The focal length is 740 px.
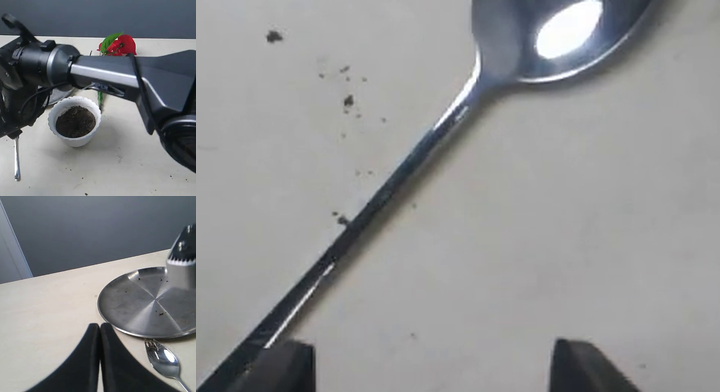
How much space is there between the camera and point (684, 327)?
18.3cm

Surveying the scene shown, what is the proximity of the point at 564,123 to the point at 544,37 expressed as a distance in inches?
0.84

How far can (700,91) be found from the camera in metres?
0.182

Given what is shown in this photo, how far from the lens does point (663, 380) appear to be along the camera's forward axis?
0.183m

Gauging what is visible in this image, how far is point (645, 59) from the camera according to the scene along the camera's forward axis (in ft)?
0.597

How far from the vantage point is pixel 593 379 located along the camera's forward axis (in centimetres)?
10.1

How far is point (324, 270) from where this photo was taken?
0.608ft

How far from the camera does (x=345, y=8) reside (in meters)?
0.185

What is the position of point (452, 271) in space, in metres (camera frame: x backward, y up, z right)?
(-0.184, -0.019, -0.001)

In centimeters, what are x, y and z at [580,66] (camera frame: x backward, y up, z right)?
(-18.1, 3.1, 2.9)

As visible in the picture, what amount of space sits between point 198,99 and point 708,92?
12.5 cm

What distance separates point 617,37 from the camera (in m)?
0.179

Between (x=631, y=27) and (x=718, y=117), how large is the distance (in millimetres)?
30

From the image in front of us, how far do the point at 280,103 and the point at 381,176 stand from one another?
0.103 feet

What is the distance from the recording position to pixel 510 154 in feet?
0.602

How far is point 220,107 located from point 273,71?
0.053 ft

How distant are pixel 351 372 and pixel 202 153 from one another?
0.218 feet

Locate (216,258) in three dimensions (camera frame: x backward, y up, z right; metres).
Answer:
(-0.187, -0.016, -0.061)
